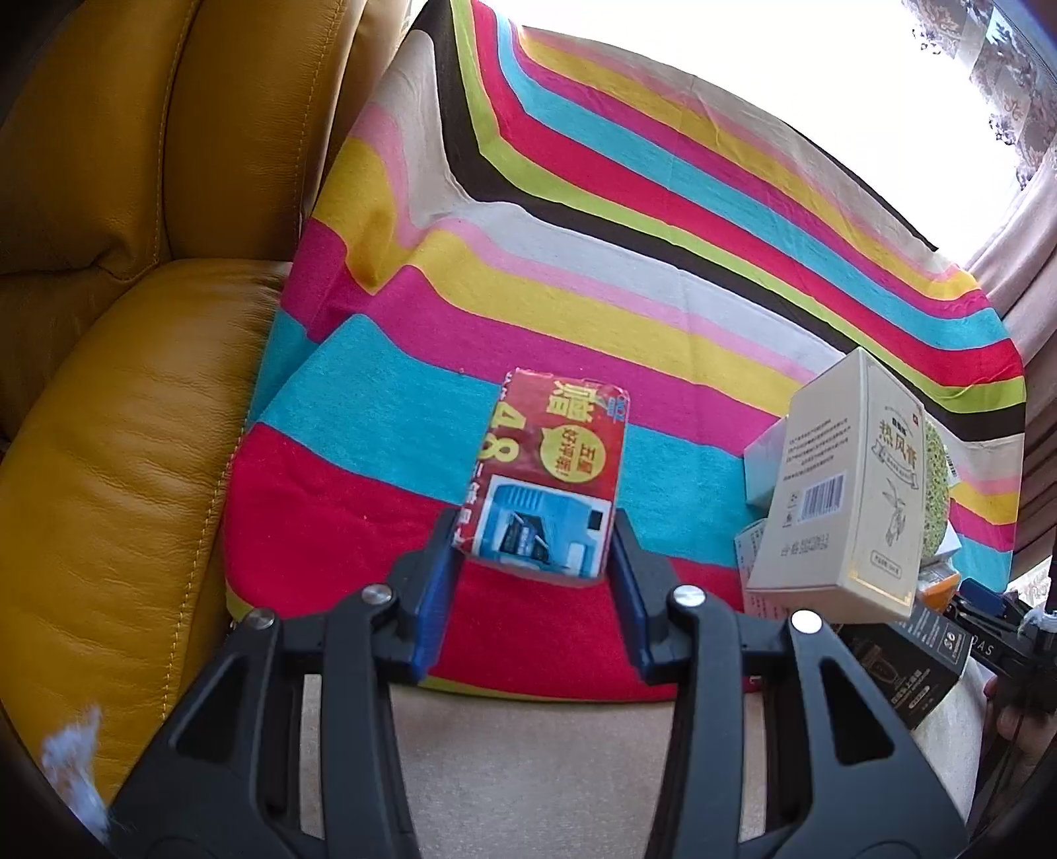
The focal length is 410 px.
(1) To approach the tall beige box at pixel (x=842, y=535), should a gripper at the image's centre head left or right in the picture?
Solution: Right.
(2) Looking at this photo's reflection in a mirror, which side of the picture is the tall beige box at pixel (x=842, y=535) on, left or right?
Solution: Left.
